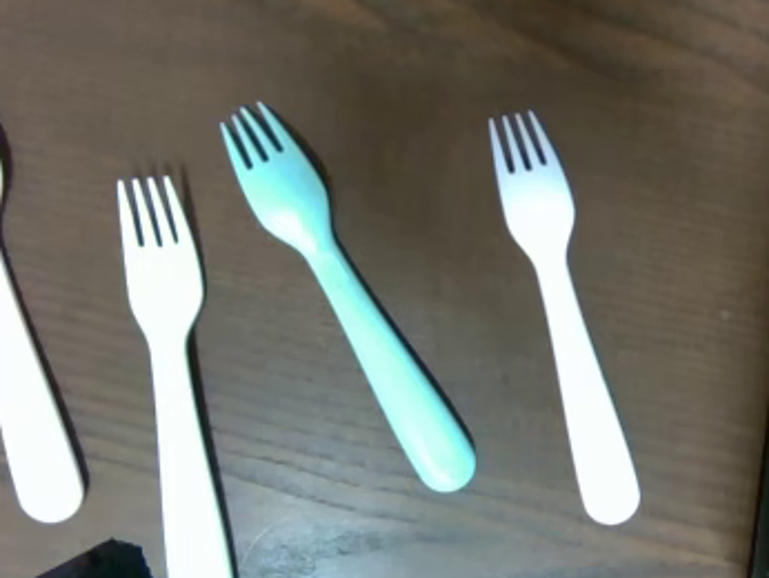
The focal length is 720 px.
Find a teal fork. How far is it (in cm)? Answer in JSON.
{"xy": [281, 181], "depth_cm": 25.5}
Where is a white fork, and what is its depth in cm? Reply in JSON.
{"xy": [161, 258], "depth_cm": 25.9}
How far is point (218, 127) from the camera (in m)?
0.263
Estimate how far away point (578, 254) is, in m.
0.276
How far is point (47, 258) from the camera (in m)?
0.258
